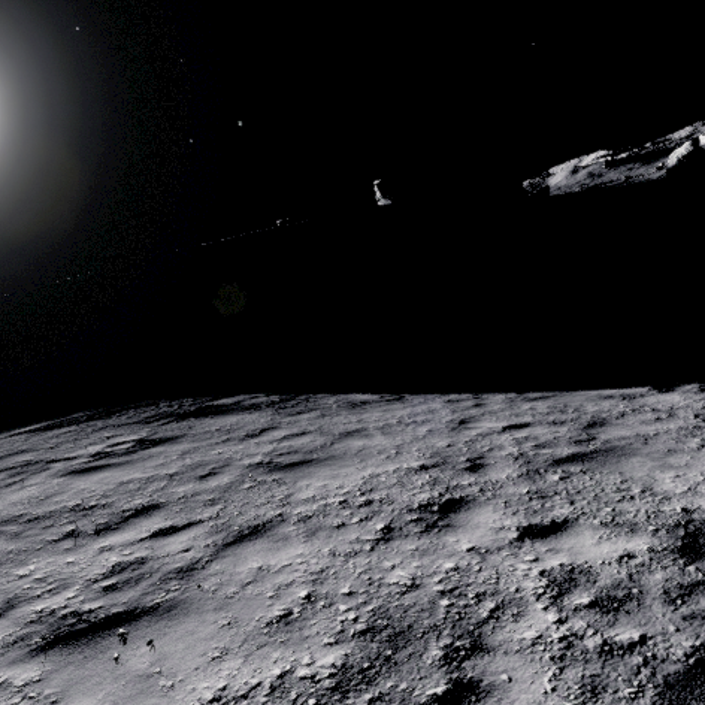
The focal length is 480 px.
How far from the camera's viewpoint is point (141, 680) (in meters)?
3.08

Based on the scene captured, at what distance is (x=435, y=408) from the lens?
1083 centimetres

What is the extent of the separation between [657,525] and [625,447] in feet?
8.64

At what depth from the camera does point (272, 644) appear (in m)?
3.32

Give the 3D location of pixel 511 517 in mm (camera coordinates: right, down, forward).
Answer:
(1594, 1713, 5024)

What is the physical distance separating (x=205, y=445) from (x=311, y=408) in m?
3.27

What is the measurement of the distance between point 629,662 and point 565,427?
577 centimetres

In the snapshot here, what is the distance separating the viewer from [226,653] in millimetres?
3268

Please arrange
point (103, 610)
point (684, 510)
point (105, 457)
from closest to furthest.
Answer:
point (103, 610) < point (684, 510) < point (105, 457)

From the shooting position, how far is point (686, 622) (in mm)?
3191

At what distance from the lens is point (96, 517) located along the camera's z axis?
20.9 ft

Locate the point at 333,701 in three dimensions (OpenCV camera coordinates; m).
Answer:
(-0.12, 2.03, 2.76)

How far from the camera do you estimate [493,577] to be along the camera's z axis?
394 centimetres

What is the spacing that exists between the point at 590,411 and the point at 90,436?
11.5m

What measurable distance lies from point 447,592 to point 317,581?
1.09 m

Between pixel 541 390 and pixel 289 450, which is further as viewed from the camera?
pixel 541 390

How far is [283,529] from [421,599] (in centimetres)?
208

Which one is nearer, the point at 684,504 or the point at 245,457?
the point at 684,504

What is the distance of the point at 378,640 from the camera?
3271mm

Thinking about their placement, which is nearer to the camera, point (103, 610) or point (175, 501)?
point (103, 610)

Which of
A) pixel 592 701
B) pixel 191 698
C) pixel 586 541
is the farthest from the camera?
pixel 586 541

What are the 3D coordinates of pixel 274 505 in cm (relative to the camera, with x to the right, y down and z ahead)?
(-104, 202, 611)

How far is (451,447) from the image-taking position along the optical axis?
7.84m
